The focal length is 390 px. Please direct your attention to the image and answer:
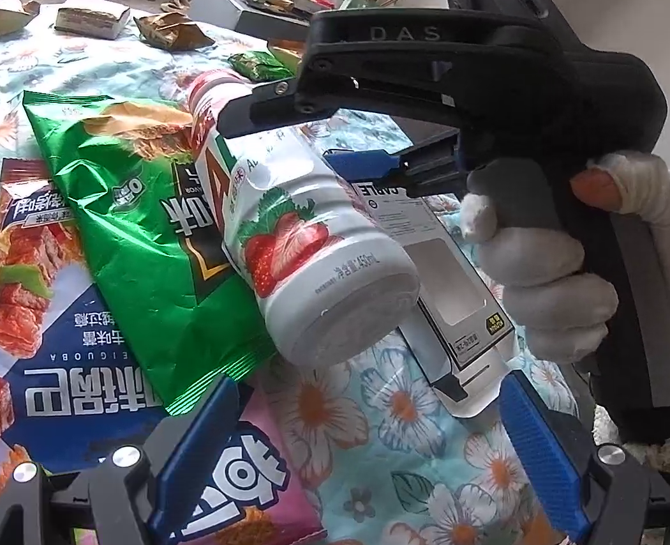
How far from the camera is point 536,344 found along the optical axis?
0.126 m

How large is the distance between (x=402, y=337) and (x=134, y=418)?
18.6cm

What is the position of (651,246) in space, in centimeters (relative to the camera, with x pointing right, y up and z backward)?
(11.4, 1.0, -10.8)

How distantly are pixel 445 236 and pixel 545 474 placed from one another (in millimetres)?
257

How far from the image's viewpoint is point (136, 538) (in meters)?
0.052

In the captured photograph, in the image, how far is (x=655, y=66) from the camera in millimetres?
1081

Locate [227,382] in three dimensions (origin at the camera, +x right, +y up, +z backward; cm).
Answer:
(-3.4, -3.3, -11.5)

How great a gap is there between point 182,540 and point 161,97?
0.309 metres

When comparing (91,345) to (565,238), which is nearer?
(565,238)

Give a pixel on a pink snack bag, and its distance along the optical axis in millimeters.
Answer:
(254, 509), 134 millimeters

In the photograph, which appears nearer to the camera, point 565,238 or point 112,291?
point 565,238

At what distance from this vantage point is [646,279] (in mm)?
108

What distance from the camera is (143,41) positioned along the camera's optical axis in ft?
1.055

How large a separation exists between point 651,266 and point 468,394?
0.179m

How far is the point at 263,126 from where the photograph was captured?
0.470ft

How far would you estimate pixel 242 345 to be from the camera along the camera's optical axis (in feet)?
0.562

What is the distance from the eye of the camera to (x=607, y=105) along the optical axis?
0.094 metres

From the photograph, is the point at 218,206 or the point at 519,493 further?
the point at 519,493
